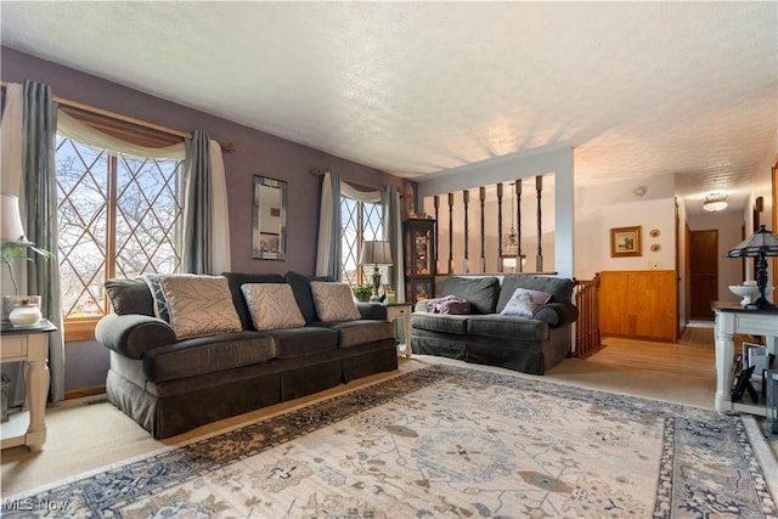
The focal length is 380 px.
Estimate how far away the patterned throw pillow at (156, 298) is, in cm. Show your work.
Endpoints: (150, 273), (167, 323)
Physical span ~ 35.9 cm
Span in the image = sqrt((167 - 150)**2 + (323 - 273)**2) = 53 px
Distance = focal length * physical span / span in the image = 380 * 35.9 / 53 = 257.4 cm
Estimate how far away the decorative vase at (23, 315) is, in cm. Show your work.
Endpoints: (8, 315), (41, 315)
Physical span ~ 17.0 cm
Span in the image = 41 - 8 = 33 px
Distance = focal length * physical span / span in the image = 380 * 17.0 / 33 = 195.8 cm
